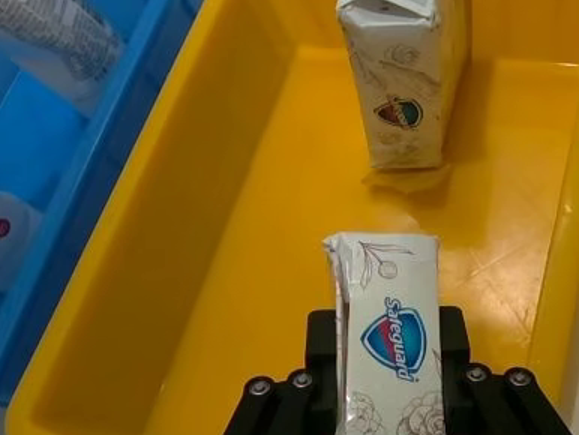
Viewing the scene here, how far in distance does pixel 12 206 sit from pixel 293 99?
0.486 ft

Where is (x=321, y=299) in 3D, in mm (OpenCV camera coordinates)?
(15, 37, 265)

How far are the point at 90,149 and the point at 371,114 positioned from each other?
119 millimetres

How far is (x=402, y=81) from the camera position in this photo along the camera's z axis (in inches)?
8.30

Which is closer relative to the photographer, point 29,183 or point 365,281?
point 365,281

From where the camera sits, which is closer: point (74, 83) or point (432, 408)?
point (432, 408)

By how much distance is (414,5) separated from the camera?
18.4 cm

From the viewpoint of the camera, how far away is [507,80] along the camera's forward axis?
0.276 m

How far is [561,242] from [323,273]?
0.119 meters

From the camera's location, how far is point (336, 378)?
15.3 centimetres

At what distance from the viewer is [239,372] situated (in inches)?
10.42

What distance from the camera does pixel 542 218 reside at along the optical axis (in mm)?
244

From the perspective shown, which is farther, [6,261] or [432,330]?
[6,261]

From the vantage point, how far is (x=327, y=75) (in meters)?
0.319

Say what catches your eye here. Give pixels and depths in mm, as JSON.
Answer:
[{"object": "tall carton", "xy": [405, 30], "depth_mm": 189}, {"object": "squat carton", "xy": [386, 290], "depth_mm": 160}, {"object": "small yellow bin", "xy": [143, 257], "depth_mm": 251}]

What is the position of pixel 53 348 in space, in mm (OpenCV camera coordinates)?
(-84, 47, 221)

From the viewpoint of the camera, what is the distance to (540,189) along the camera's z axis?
9.80 inches

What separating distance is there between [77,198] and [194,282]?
63 millimetres
